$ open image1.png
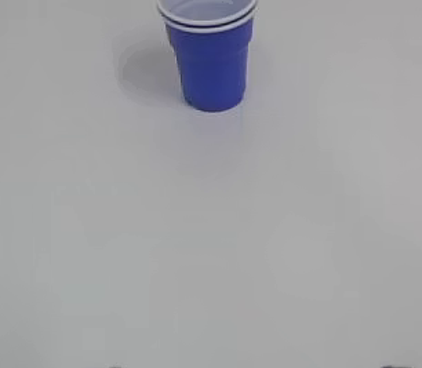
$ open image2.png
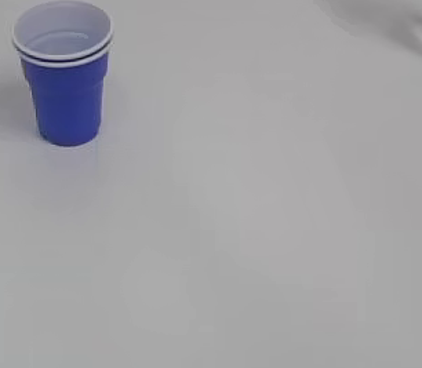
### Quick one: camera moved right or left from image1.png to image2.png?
right

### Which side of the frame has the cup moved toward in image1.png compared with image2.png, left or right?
right

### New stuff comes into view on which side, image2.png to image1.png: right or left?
left

